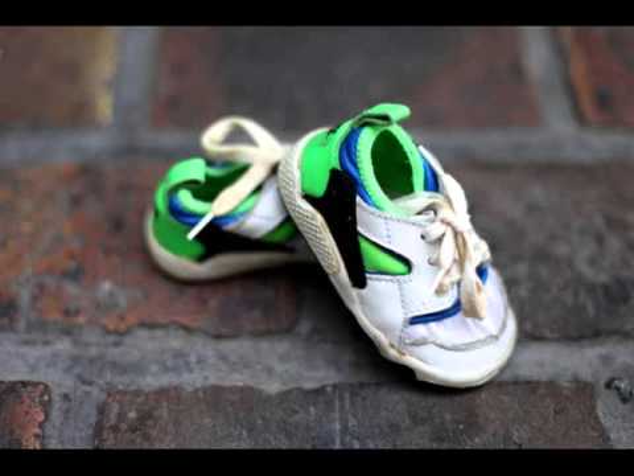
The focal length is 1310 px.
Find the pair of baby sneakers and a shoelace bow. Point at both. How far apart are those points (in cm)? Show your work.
Pair of baby sneakers: at (346, 233), depth ≈ 51.1 cm
Shoelace bow: at (452, 242), depth ≈ 50.5 cm
Gap in the image plane ≈ 4.1 cm
Depth gap = 51.1 − 50.5 = 0.6 cm
Distance = √(gap in the image plane² + depth gap²) = √(4.1² + 0.6²) = 4.1 cm
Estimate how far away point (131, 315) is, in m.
0.558
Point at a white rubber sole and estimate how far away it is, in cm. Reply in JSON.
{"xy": [350, 296], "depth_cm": 52.6}
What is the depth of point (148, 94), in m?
0.659
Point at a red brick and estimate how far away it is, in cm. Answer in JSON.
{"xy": [344, 74], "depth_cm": 67.8}
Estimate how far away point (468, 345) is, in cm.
51.5
